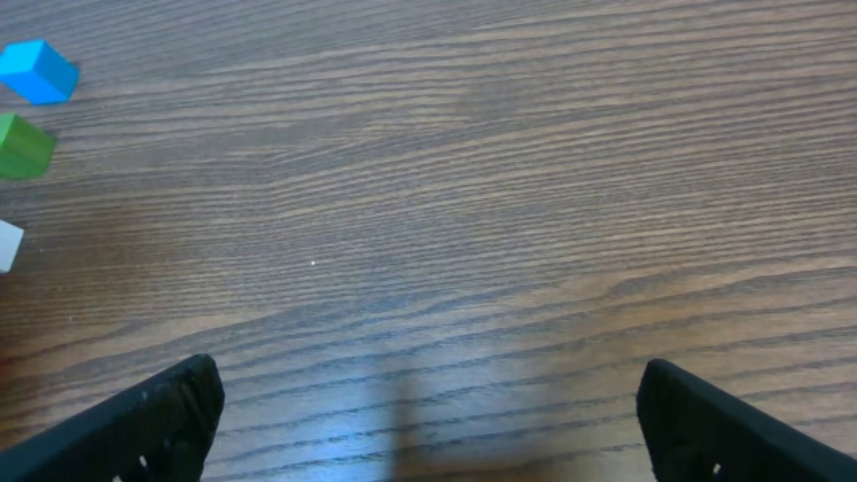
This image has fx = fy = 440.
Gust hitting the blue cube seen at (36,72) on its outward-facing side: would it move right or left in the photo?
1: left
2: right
2: right
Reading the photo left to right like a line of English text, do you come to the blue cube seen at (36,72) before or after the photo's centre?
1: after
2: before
2: before
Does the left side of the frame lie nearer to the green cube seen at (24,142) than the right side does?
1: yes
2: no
1: yes
